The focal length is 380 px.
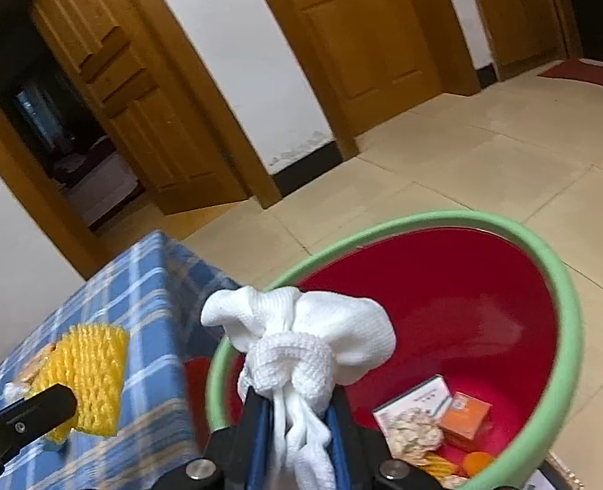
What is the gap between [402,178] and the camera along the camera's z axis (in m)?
1.471

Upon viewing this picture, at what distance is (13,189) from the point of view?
127.3 cm

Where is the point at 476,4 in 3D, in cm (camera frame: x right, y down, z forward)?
(97.8, -140.9, 168.0)

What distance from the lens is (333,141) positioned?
175.4 centimetres

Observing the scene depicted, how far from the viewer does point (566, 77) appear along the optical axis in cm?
169.2

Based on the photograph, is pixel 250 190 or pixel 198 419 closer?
pixel 198 419

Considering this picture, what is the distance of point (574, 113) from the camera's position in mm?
1352

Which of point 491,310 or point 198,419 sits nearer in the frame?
point 198,419

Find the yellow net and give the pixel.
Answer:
[89, 367]

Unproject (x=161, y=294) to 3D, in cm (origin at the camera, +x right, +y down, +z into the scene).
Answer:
(-13.6, 4.6, 34.9)

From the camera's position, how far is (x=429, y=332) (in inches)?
14.08

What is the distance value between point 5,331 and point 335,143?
189.6cm

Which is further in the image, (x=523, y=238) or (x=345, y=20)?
(x=345, y=20)

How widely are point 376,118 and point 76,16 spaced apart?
1738 millimetres

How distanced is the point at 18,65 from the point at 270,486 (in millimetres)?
4162

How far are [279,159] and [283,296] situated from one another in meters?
1.629

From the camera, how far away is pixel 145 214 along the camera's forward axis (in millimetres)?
2681

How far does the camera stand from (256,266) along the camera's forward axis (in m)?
1.409

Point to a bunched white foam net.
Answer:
[305, 355]
